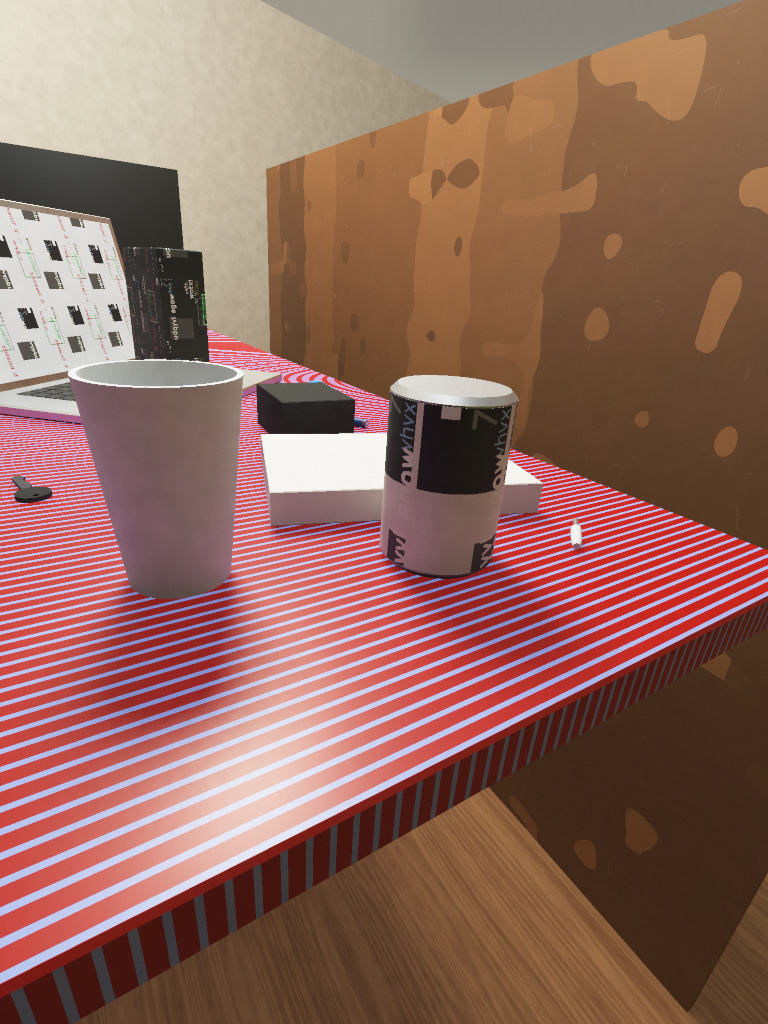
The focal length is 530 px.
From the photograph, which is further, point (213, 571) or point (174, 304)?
point (174, 304)

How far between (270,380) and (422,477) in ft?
1.95

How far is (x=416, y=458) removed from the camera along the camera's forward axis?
29.0 cm

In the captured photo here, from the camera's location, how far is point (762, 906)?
3.381 ft

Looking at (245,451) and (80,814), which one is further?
(245,451)

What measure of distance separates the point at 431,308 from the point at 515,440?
1.200 ft

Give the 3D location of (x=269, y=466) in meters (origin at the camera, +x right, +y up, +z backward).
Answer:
(-0.088, 0.035, -0.405)

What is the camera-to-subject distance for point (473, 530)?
0.30m

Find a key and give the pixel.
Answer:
[30, 491]

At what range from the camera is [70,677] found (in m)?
0.22

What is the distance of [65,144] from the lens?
2529mm

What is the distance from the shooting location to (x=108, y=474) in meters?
0.25

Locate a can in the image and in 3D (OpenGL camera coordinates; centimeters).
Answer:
(445,473), at (3.4, 2.1, -28.7)

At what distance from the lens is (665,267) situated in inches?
27.71

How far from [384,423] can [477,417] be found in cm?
38.7

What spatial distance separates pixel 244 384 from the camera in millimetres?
763

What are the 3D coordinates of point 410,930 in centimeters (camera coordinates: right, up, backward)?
(4.8, -75.9, -95.4)

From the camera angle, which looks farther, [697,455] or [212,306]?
[212,306]

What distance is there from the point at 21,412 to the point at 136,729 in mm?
517
